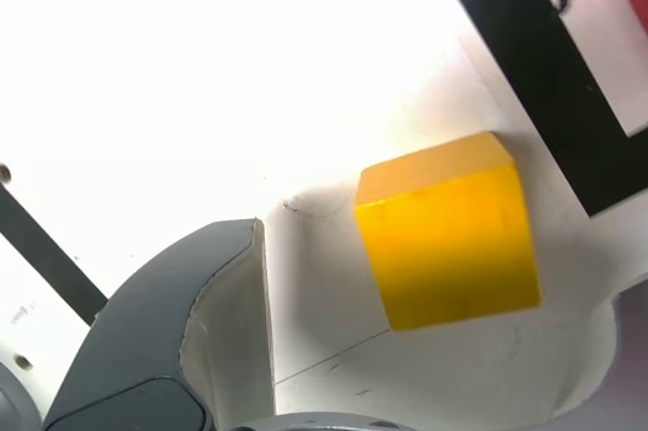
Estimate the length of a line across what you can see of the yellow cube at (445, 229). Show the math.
Physical size ≈ 5.2 cm
Edges: (425, 150), (468, 318)
Size in the image = √((468 - 425)² + (318 - 150)²) = 173 px
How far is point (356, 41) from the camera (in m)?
0.144
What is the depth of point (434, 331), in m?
0.180
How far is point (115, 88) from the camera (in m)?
0.170
